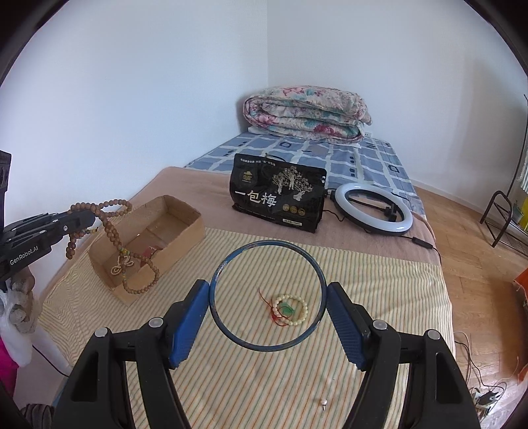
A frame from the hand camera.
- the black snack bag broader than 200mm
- No.
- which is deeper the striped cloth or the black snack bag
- The black snack bag.
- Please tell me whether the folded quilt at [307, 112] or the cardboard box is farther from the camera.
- The folded quilt.
